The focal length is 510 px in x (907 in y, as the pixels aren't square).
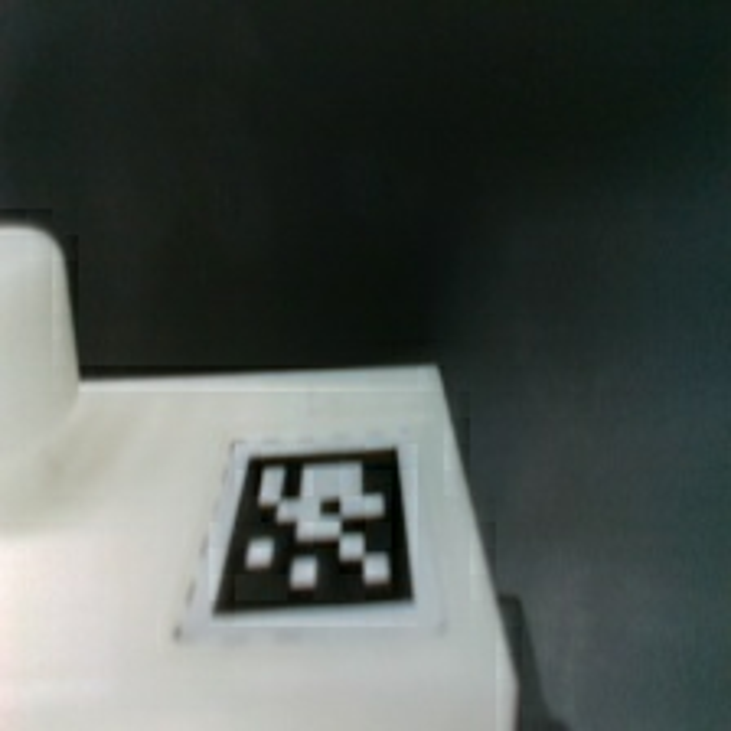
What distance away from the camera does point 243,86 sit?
0.105m

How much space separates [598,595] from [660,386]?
0.031 m

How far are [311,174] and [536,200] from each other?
0.047m

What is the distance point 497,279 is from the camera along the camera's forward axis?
111mm

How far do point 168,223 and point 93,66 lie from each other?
0.88 inches

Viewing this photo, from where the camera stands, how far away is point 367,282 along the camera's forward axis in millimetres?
111

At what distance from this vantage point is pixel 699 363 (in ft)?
0.370

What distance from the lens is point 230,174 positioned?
108 mm

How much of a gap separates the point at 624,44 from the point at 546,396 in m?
0.043

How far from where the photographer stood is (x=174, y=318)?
11.3cm

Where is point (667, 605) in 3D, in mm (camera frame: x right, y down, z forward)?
(70, 32, 122)

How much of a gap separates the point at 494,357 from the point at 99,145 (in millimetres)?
87

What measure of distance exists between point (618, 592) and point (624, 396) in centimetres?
2.7

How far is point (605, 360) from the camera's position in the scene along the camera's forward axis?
0.371 ft

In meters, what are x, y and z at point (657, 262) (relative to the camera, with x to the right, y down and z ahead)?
(0.061, -0.012, 0.110)

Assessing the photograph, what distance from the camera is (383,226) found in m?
0.109

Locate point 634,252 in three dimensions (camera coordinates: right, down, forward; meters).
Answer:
(0.056, -0.013, 0.110)

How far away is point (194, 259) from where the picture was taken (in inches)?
4.37
